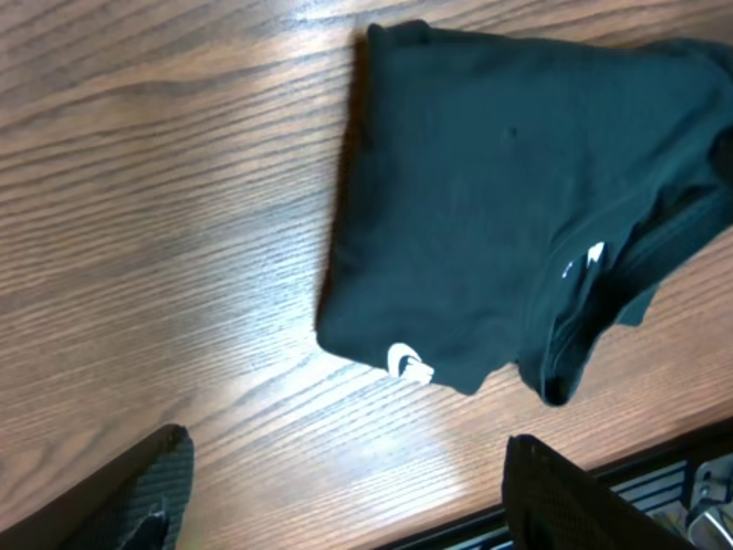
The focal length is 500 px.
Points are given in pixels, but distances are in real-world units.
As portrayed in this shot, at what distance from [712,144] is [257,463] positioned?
30.9cm

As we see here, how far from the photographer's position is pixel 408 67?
203 mm

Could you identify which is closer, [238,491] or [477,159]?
[477,159]

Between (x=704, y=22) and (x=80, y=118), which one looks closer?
(x=80, y=118)

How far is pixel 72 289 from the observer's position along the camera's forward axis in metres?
0.229

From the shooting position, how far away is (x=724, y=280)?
32.5cm

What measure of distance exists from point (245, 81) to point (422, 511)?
32.7 cm

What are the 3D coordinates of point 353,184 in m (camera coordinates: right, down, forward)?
(-0.006, -0.042, 0.229)

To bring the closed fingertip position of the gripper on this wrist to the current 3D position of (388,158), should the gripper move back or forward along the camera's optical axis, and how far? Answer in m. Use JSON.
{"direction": "forward", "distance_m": 0.122}

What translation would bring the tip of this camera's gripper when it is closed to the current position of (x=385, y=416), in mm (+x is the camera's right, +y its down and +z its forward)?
(16, 57, 223)

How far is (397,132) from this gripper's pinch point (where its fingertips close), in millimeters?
152

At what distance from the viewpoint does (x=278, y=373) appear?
28.1cm

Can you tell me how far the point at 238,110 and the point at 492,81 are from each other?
0.108 metres

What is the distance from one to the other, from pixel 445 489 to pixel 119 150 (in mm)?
314

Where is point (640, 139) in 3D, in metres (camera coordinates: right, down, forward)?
(0.130, -0.064, 0.238)

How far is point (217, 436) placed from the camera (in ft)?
0.966

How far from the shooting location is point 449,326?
0.887ft

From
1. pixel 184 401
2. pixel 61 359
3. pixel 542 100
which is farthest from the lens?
pixel 184 401

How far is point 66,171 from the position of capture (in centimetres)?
20.3

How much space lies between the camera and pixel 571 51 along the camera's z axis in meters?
0.217

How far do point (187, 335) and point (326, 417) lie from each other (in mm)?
103

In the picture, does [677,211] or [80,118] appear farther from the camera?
[677,211]

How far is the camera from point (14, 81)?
0.184 m

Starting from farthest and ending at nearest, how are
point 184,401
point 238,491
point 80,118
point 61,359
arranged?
point 238,491
point 184,401
point 61,359
point 80,118

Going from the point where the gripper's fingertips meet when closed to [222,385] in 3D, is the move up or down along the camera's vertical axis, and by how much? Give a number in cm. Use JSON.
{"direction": "down", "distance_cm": 2.8}

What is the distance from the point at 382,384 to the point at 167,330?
0.129 metres

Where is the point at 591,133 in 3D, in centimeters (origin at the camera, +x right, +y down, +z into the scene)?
(10.4, -6.5, 23.2)
